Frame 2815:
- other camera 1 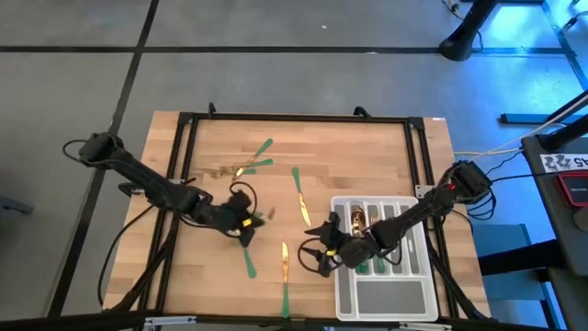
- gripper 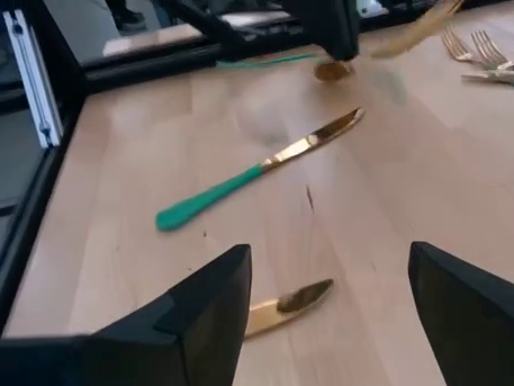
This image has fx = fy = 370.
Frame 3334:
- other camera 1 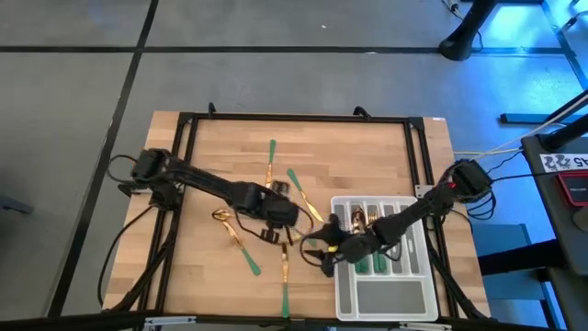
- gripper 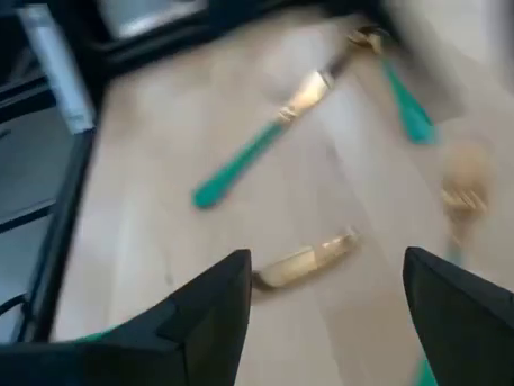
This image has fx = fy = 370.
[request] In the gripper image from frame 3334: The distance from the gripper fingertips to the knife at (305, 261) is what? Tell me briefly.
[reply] Looks like 12.4 centimetres.
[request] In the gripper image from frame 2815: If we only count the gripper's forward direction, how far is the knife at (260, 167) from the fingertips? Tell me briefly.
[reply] About 22.6 centimetres along the axis.
